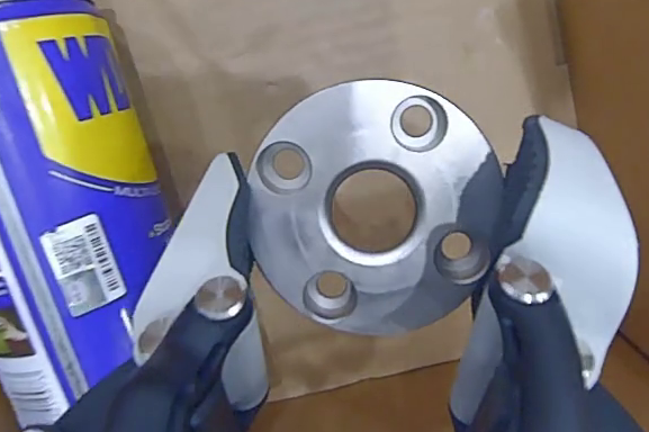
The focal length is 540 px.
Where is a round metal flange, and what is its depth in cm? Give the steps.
Pixel: (342, 131)
Opposite edges: (350, 331), (391, 80)
Apparent size = sqrt((391 - 350)**2 + (331 - 80)**2) = 254 px
Physical size ~ 5.6 cm
Depth = focal length * physical size / apparent size = 540 * 5.6 / 254 = 11.9 cm
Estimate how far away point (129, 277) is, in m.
0.153
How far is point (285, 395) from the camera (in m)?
0.226
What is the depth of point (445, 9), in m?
0.197
